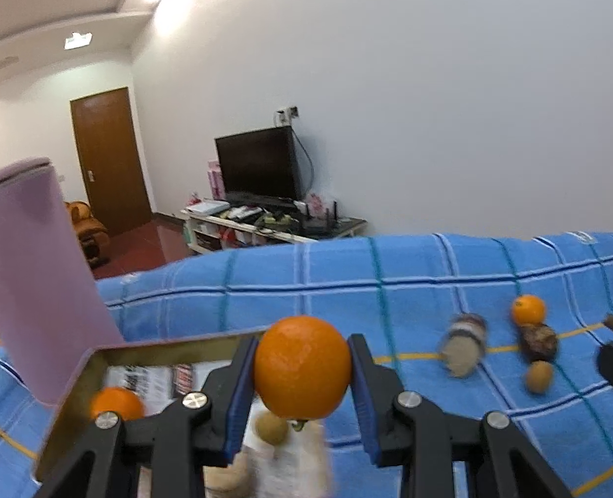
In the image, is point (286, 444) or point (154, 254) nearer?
point (286, 444)

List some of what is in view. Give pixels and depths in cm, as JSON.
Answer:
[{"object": "tin", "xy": [68, 399], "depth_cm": 16.2}, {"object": "blue checked cloth", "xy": [360, 285], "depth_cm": 29.3}, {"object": "dark knobbly ball", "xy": [538, 344], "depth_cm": 19.5}, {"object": "tan fruit", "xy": [538, 377], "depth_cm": 16.9}]

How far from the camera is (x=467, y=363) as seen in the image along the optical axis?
0.208m

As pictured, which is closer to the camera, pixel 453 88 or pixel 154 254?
pixel 453 88

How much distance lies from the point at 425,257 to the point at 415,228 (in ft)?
3.939

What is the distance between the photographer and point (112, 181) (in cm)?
344.5

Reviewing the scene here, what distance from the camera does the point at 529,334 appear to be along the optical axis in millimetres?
209

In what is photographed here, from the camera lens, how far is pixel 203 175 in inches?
105.13

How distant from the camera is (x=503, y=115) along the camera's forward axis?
0.935 metres

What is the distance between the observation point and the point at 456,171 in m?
1.178

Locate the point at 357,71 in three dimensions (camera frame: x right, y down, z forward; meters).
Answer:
(0.255, -0.890, 1.309)

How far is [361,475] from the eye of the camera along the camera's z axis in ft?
0.489

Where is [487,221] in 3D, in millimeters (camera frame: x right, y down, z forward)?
(789, -129, 1150)

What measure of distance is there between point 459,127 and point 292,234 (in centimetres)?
93.7

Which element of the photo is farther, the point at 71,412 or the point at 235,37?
the point at 235,37

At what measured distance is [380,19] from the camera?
3.604 ft

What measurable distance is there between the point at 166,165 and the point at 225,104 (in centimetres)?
153.9

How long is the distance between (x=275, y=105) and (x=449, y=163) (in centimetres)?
113.5
